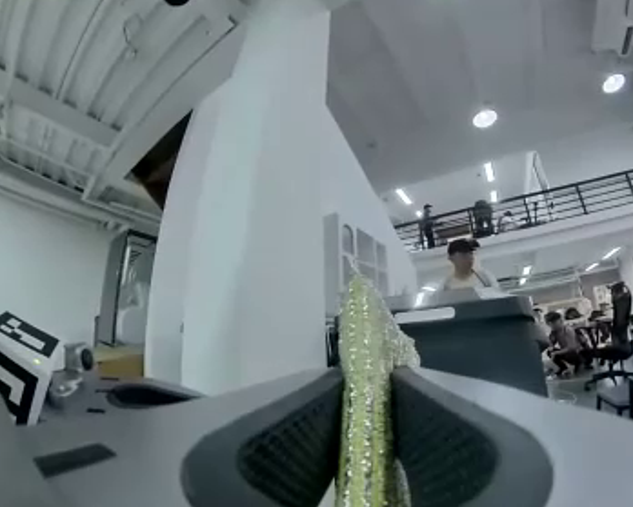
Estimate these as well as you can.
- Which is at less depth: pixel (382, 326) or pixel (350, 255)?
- Should be pixel (382, 326).
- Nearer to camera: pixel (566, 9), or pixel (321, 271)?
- Pixel (321, 271).
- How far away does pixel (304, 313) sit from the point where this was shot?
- 58.5 centimeters or so.
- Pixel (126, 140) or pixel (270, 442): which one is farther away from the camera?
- Pixel (126, 140), by depth.
